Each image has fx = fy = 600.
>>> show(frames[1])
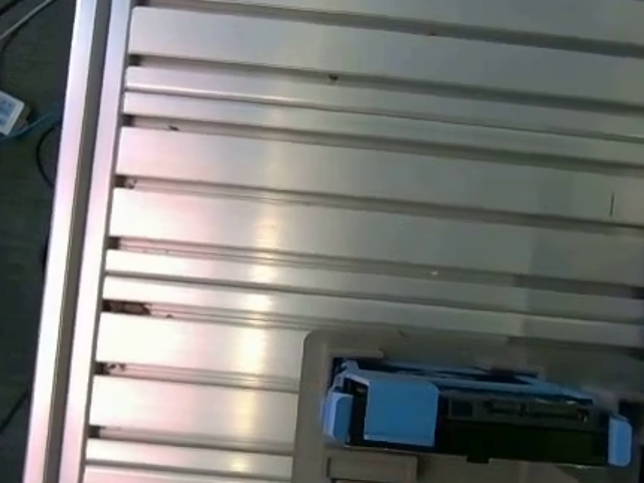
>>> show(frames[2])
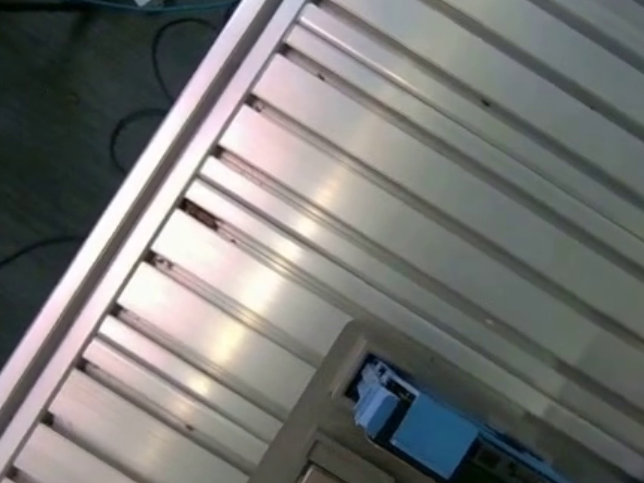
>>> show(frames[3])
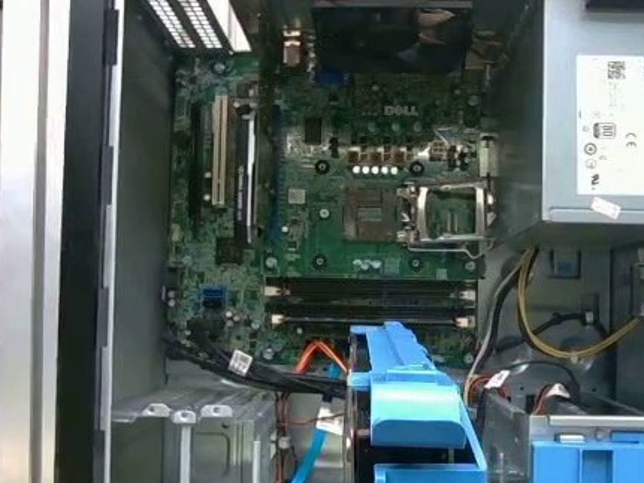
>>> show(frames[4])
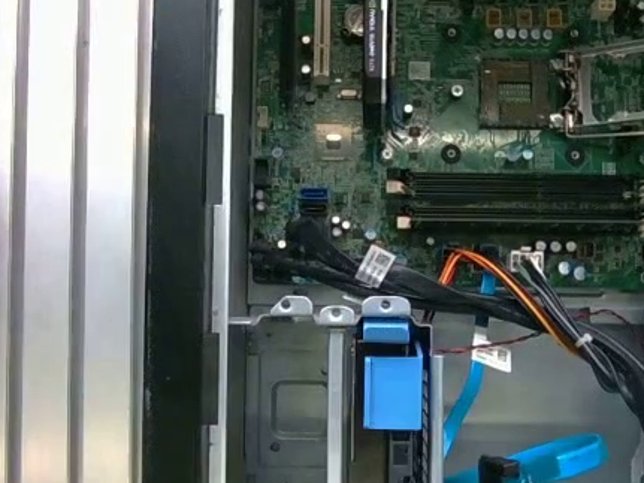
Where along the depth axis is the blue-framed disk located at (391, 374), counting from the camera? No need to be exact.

0.21m

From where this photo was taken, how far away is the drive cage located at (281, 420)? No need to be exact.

0.36m

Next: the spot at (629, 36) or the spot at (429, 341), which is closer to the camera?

the spot at (429, 341)

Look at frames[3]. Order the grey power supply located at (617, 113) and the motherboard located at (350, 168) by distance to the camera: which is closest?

the grey power supply

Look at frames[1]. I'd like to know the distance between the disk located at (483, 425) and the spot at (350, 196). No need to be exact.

0.20m

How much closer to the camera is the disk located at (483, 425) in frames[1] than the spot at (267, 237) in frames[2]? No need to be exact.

0.17m

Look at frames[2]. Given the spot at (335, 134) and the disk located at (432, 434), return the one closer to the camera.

the disk located at (432, 434)

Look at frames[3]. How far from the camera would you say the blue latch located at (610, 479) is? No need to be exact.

0.29m

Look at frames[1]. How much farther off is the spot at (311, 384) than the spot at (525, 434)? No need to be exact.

0.15m

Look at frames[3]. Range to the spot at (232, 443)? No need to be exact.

0.47m

